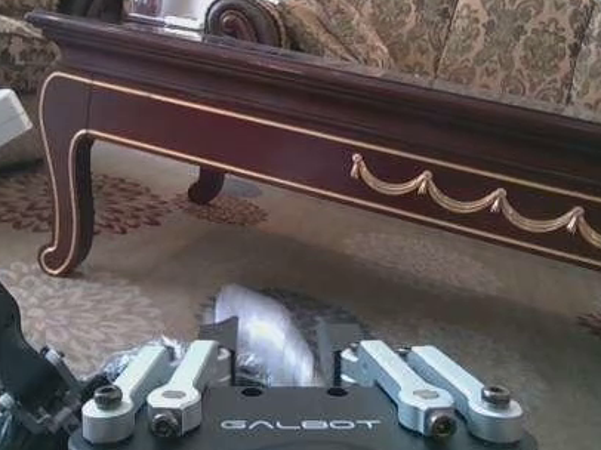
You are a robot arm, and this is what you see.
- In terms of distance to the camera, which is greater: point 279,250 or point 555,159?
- point 279,250
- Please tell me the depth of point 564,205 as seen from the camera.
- 0.883 m
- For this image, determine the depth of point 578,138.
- 0.831 m
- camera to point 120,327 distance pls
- 1.038 m
